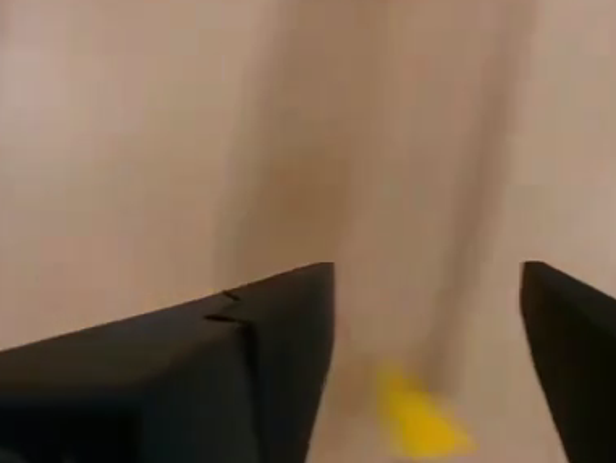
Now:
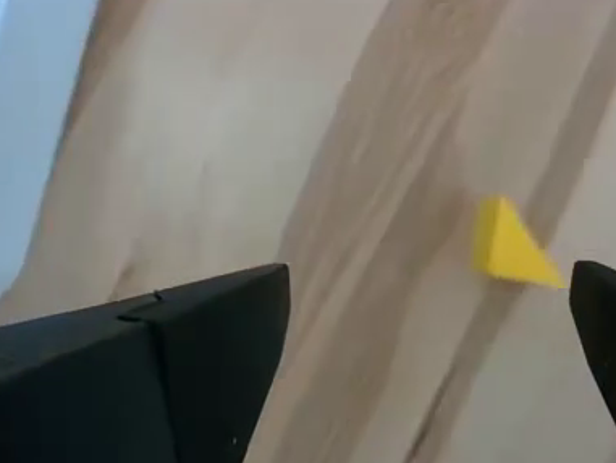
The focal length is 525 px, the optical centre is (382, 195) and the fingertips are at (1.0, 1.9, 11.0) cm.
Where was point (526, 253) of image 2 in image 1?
[428, 424]
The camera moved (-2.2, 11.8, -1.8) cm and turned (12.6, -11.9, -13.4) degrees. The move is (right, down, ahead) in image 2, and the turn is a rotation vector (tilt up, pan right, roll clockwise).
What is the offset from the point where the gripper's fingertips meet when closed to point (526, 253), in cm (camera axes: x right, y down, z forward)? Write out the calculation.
Same point in image 1: (428, 424)
Lens distortion: small
Without the rotation = (428, 424) rotated by (-12.6, 11.9, 13.4) degrees = (475, 608)
Parallax in y = 608 - 253 = 355 px
Pixels from centre = 608 - 195 = 413 px
Depth = (focal length · move down - pixels from centre · move ahead) / parallax = (525 · 11.8 - 413 · (-1.8)) / 355 = (6195 - (-743.4)) / 355 = 6938.4 / 355 = 19.5 cm
Right of the camera = (x - centre x) · depth / focal length = (526 - 382) · 19.5 / 525 = 5.3 cm
Down from the camera = (y - centre y) · depth / focal length = (253 - 195) · 19.5 / 525 = 2.2 cm
From the fingertips = (right, down, depth) - fingertips = (5.3, 2.2, 19.5) - (1.0, 1.9, 11.0) = (4.3, 0.3, 8.5) cm
Between the fingers? no
